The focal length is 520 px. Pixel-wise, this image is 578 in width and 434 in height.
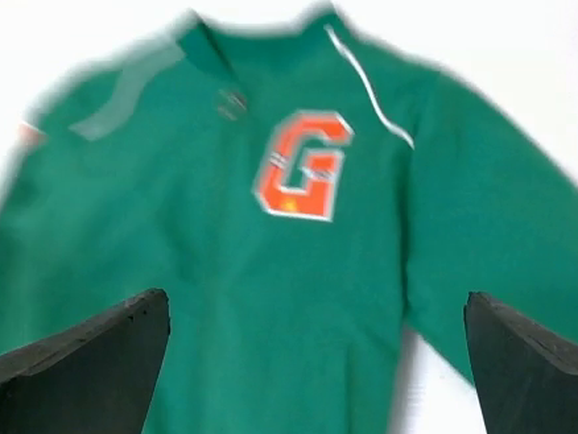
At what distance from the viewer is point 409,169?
420mm

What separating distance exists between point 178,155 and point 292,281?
0.171 m

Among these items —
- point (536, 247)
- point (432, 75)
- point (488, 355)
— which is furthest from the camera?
point (432, 75)

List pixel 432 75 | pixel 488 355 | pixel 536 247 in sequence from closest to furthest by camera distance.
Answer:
1. pixel 488 355
2. pixel 536 247
3. pixel 432 75

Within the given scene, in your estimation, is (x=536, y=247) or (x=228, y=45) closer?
(x=536, y=247)

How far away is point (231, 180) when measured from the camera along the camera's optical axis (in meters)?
0.477

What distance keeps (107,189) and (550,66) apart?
0.418 metres

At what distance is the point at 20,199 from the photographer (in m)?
0.595

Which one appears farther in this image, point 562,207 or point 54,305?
point 54,305

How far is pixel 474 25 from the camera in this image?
428mm

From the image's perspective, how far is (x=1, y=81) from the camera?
0.669 m

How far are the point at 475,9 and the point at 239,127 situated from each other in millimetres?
230

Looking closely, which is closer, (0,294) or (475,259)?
(475,259)

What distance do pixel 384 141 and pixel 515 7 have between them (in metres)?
0.154

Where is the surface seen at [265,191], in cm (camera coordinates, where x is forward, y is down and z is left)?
(45.8, -2.2, 1.9)

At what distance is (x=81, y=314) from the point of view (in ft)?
1.695

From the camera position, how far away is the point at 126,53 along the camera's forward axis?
1.937ft

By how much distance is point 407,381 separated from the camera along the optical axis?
1.315ft

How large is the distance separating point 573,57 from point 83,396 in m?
0.420

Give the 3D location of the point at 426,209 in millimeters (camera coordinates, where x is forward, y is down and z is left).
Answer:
(405, -6, -110)

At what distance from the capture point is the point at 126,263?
0.505 m

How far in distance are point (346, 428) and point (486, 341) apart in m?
0.288

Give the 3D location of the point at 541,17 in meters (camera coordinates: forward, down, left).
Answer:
(0.405, -0.161, -0.204)
